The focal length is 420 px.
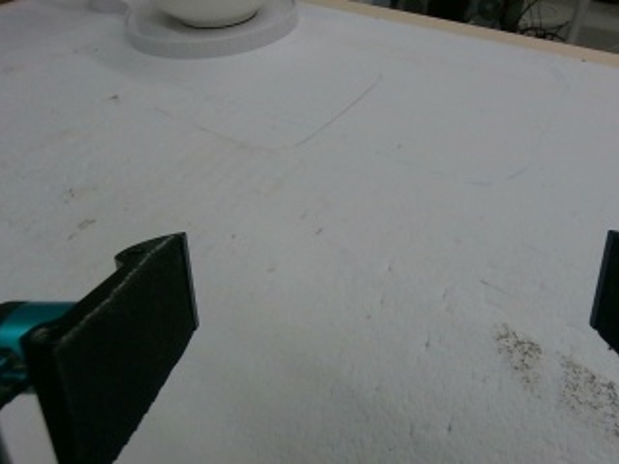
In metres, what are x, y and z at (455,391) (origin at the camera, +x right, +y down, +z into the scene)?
(0.055, 0.060, 0.153)

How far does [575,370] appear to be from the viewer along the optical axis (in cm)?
15.3

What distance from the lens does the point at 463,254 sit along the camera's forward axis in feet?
0.652

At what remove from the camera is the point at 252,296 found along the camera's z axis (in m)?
0.193

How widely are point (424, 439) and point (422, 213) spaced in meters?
0.115

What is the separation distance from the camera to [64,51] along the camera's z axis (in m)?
0.412

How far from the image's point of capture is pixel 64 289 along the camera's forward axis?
0.680 ft

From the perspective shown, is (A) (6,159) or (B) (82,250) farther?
(A) (6,159)

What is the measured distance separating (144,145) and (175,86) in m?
0.084

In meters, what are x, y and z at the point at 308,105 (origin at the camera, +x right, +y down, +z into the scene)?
(0.000, -0.093, 0.308)

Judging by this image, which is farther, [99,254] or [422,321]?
[99,254]

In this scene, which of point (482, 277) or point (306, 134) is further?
point (306, 134)

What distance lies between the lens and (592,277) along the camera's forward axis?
0.182 metres

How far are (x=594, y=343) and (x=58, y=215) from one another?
27.3 cm

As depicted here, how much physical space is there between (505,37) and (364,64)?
14.5 centimetres

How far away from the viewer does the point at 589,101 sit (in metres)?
0.284

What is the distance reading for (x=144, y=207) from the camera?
9.60 inches
